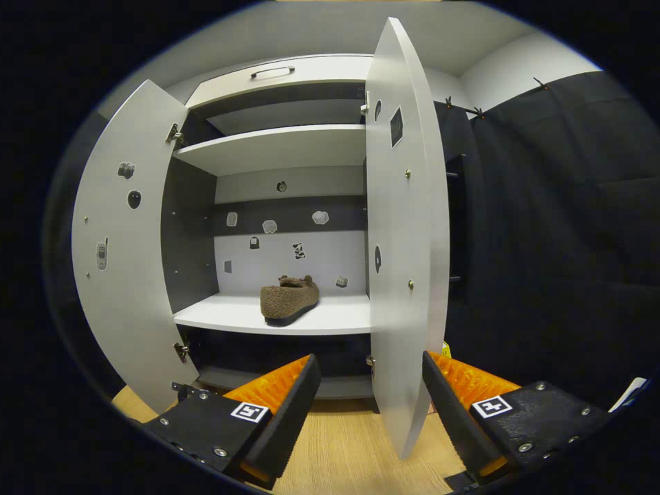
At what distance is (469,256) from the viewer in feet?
2.77

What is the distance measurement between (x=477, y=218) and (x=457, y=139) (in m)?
0.49

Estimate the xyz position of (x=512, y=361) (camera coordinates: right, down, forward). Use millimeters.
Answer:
(782, 588, 584)

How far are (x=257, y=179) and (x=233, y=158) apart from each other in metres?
0.17

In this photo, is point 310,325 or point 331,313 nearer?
point 310,325

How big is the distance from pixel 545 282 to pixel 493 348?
0.46 m

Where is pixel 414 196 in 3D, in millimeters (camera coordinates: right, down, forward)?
(60, -43, 145)

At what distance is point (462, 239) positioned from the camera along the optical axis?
33.49 inches

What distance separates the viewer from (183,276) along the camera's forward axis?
1.663ft

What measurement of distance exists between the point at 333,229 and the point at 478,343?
0.95 metres

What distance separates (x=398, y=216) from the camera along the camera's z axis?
0.19 meters

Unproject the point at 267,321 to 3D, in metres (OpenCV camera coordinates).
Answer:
(-0.138, 0.173, 0.426)

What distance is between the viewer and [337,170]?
2.292 ft

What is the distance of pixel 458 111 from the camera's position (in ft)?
2.83

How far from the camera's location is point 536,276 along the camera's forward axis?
0.57 meters

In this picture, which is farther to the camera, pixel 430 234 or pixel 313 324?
pixel 313 324

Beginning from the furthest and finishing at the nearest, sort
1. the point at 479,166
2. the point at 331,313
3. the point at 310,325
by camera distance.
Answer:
the point at 479,166 > the point at 331,313 > the point at 310,325

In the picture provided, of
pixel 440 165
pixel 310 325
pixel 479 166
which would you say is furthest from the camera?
pixel 479 166

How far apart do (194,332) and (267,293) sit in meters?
0.32

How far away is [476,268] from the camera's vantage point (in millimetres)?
834

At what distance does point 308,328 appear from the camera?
407 mm

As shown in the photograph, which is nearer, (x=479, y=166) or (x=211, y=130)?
(x=211, y=130)

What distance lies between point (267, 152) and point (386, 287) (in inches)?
20.14
